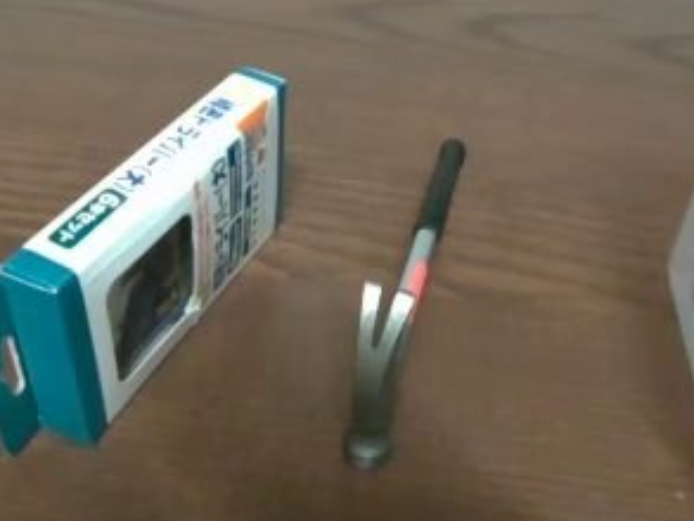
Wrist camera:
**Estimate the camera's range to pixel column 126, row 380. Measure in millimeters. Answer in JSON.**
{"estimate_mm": 270}

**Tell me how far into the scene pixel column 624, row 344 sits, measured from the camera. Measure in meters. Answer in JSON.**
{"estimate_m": 0.316}

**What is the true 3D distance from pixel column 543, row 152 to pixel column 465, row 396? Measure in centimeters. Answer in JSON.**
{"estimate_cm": 17.2}

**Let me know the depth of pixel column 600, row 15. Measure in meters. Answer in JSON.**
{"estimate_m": 0.535}

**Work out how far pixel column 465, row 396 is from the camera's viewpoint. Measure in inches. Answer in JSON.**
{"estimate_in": 11.5}

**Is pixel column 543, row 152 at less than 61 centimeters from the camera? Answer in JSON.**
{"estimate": true}

